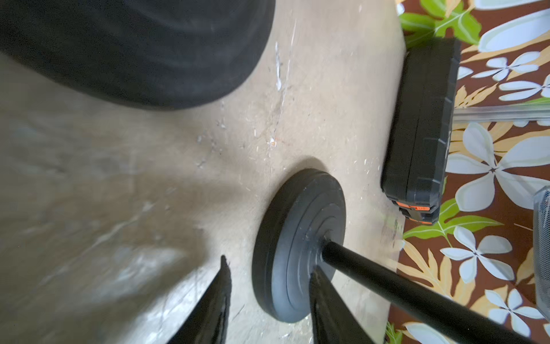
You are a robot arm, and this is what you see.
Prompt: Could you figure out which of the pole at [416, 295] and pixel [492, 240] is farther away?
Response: That's pixel [492, 240].

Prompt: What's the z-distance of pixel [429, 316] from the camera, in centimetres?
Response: 9.8 cm or so.

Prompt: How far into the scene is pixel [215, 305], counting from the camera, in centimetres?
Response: Close to 7.0 cm.

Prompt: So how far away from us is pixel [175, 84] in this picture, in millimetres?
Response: 68 mm or so.

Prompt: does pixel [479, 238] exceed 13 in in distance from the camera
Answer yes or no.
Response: yes

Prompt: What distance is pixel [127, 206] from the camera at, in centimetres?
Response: Around 7.2 cm.

